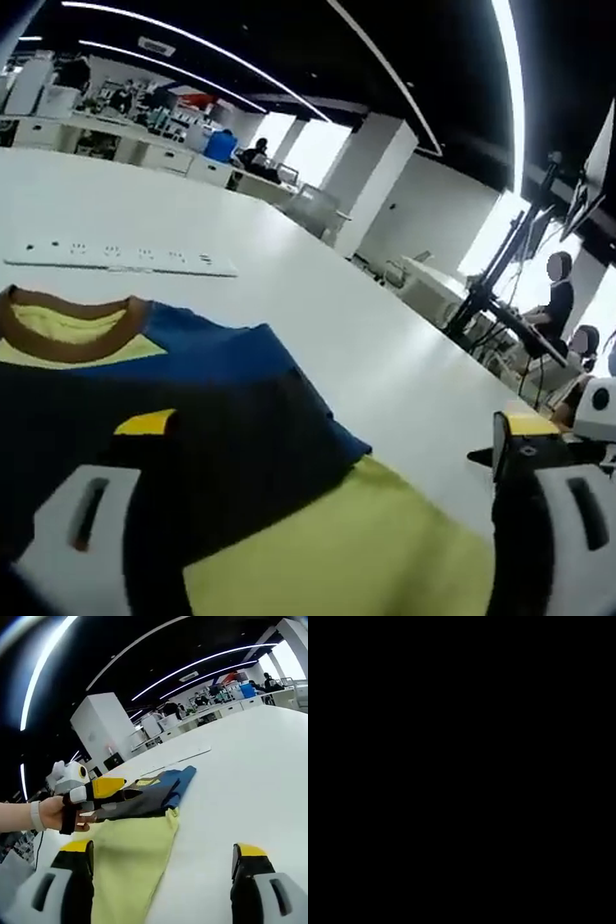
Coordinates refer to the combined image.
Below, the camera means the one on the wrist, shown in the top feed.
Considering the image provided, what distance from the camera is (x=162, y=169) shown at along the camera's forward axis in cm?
165.6

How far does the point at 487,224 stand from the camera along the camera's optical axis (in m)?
3.742

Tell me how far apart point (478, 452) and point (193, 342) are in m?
0.290

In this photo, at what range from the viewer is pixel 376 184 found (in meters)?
3.841

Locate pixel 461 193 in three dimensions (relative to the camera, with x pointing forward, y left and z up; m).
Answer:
(3.944, -2.688, 2.054)

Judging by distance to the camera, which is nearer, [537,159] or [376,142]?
[537,159]

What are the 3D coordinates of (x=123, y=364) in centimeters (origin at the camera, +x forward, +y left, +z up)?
(14.4, 12.1, -3.7)

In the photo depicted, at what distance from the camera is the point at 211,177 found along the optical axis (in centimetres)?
197.8

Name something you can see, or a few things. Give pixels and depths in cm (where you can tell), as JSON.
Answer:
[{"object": "white strip", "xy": [123, 254], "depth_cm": 24.6}, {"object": "white table", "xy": [335, 321], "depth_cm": 36.5}, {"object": "garment", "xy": [168, 425], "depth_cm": 9.3}, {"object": "brown collar", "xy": [72, 327]}]

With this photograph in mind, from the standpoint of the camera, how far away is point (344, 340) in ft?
1.078

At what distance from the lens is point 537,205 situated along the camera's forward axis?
57.8 cm

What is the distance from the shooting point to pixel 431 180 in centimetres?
421.6

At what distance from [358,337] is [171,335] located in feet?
0.786

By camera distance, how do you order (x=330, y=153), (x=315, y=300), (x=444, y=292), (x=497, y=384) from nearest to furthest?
1. (x=315, y=300)
2. (x=497, y=384)
3. (x=444, y=292)
4. (x=330, y=153)

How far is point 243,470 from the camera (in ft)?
0.415

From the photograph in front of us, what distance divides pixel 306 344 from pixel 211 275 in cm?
14.1

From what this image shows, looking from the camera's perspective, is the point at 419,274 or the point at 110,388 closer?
the point at 110,388

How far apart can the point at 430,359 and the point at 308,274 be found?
258mm
